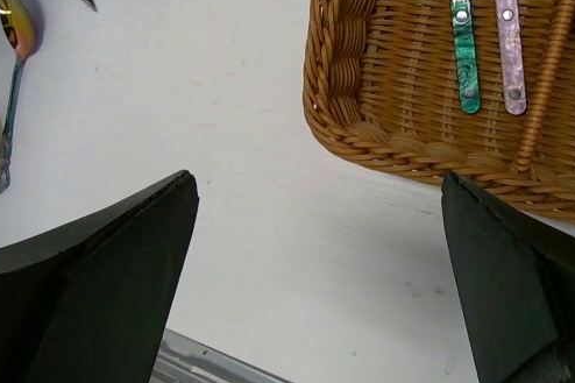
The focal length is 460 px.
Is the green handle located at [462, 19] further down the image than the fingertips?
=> No
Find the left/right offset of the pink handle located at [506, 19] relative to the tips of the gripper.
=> Right 10 cm
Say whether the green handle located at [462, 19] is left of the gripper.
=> No
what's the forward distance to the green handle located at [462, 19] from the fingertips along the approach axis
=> 14 cm
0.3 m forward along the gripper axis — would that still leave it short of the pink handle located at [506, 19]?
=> No
